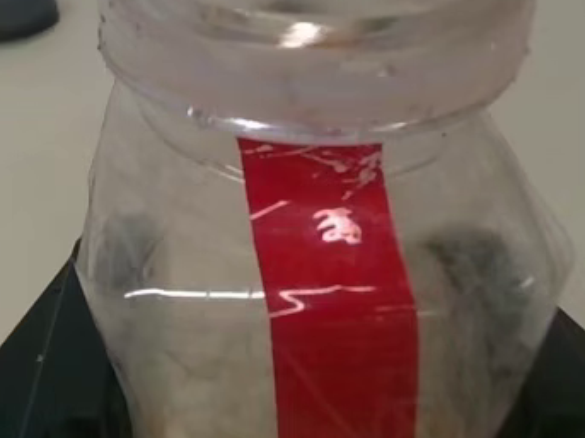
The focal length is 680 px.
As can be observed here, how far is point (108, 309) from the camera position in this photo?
0.219 feet

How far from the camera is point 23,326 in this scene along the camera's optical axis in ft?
0.224

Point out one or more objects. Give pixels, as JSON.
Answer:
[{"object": "bottle", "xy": [323, 225]}]

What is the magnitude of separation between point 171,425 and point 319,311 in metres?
0.019

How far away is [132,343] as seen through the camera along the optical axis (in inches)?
2.57

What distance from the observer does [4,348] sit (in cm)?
6.6

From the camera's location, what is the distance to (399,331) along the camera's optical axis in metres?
0.061

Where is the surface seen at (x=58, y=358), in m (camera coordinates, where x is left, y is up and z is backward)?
(0.023, -0.014, -0.064)

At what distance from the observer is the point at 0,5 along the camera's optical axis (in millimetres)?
385

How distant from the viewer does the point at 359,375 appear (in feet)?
0.203

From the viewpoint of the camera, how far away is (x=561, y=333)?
75 mm

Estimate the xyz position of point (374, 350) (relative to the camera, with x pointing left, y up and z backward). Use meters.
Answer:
(-0.007, -0.011, -0.061)
